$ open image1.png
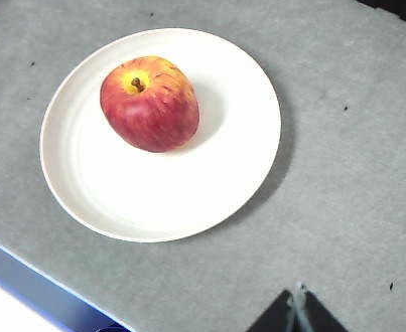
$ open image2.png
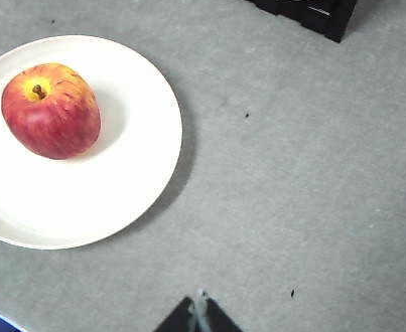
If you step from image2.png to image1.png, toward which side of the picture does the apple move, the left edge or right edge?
Right edge
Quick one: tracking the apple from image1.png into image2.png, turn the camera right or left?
Left
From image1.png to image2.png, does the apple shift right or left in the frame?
Left
